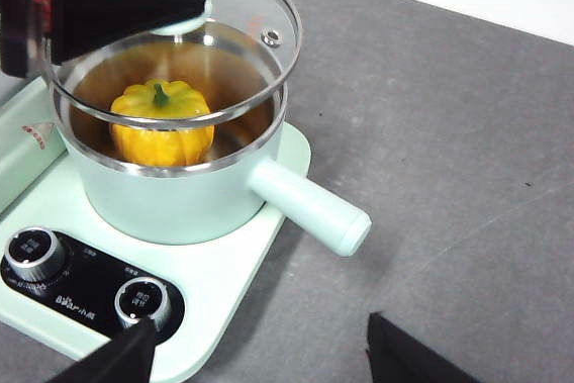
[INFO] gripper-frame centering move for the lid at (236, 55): 1.7 centimeters to the left, 6.4 centimeters up
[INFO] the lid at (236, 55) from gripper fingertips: 26.4 centimeters
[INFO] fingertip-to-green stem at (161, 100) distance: 26.5 centimeters
